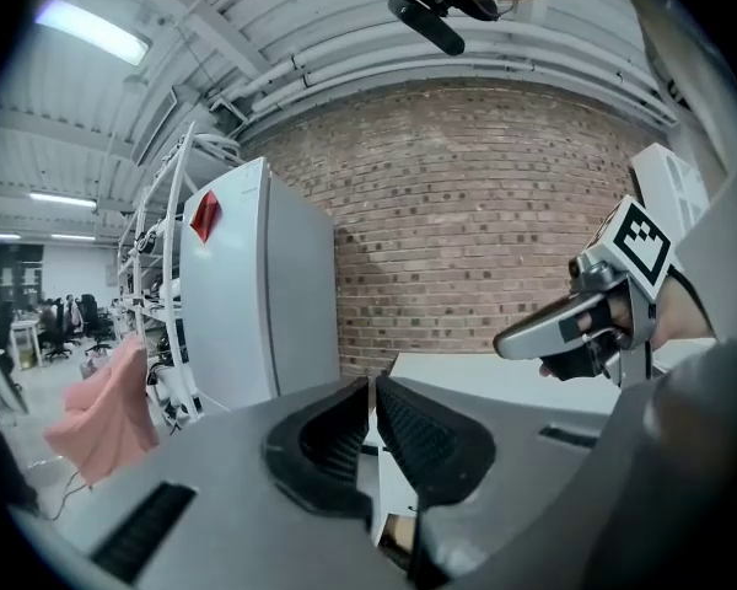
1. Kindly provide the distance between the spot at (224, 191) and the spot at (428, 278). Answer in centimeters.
About 92.7 centimeters.
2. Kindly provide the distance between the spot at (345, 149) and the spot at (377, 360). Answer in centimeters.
About 129.4 centimeters.
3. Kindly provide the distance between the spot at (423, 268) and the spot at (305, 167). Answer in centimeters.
About 101.3 centimeters.
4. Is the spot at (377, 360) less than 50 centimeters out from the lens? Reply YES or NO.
NO.
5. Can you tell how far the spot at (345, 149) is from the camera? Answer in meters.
About 0.963 meters.
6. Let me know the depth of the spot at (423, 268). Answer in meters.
About 0.907 meters.
